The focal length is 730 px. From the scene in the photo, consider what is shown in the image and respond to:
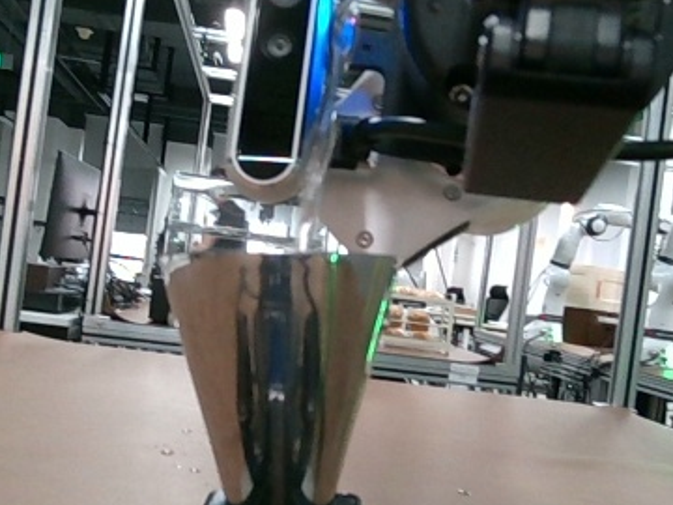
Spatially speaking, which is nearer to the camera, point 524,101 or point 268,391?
point 268,391

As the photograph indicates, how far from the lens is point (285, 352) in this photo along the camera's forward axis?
0.401 feet

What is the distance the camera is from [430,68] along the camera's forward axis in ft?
0.704

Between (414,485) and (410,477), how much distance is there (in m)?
0.030

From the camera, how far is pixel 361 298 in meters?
0.125

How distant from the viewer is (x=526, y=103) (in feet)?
0.511

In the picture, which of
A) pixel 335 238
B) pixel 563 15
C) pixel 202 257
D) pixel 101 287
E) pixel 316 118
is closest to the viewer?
pixel 202 257

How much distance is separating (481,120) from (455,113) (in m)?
0.050

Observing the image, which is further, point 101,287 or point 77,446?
point 101,287

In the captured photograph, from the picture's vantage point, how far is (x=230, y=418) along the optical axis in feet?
0.416

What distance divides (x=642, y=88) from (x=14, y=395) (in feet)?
2.595

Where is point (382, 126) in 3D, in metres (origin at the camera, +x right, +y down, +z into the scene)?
(0.014, -0.039, 0.230)

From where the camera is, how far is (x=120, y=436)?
675 millimetres

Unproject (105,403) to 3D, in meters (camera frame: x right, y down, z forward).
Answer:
(-0.266, 0.173, 0.822)

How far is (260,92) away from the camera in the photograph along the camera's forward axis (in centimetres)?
19.6

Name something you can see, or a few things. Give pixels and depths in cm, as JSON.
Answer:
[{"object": "jigger", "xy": [277, 391], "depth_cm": 12.4}]

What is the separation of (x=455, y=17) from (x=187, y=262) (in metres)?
0.126

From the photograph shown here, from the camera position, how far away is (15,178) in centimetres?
127.0
